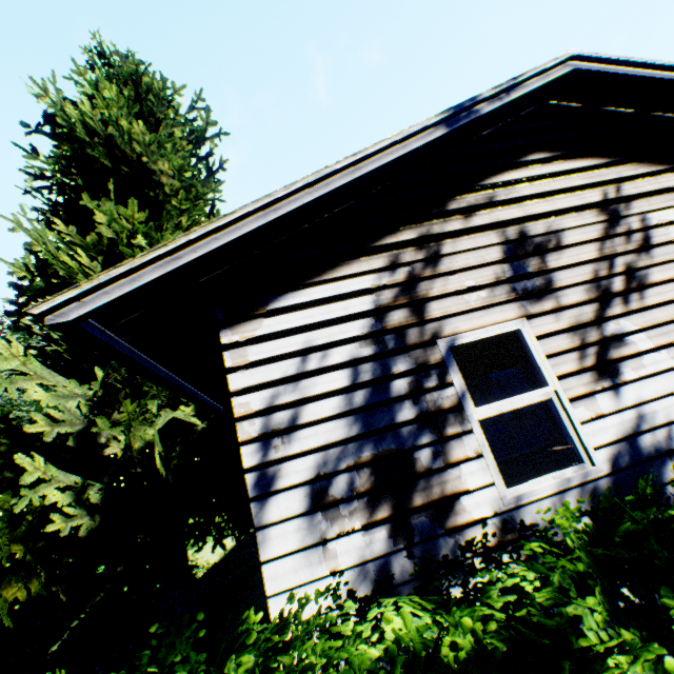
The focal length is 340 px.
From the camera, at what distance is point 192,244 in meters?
3.06

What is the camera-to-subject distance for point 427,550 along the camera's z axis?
2.78 meters

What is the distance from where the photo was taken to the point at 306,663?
1.31 meters

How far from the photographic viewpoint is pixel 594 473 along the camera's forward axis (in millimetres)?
3074

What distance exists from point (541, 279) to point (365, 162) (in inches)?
92.8

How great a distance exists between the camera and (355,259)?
3752 millimetres

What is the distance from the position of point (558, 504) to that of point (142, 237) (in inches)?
412

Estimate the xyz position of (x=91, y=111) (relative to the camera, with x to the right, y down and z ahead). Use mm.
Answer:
(-6841, -6284, 9375)

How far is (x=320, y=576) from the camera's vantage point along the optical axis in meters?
2.66

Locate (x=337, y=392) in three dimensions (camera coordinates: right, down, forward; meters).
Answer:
(0.01, 0.53, 3.20)

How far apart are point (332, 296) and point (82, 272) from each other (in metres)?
7.44

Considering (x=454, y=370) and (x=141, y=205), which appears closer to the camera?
(x=454, y=370)

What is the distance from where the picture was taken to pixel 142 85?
1189 centimetres

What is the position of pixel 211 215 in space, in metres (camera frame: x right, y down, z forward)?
(-4.20, -4.06, 11.26)

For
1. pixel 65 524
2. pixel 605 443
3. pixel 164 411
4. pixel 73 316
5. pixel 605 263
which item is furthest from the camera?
pixel 164 411

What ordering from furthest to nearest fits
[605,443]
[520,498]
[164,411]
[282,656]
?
1. [164,411]
2. [605,443]
3. [520,498]
4. [282,656]

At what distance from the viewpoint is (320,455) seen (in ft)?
9.80

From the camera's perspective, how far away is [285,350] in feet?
10.9

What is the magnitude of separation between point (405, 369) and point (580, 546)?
6.36 feet

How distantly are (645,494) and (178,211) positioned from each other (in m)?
11.6

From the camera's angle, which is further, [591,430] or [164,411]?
[164,411]

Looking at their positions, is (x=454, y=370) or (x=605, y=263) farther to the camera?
(x=605, y=263)

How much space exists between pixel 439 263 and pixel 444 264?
0.06 meters
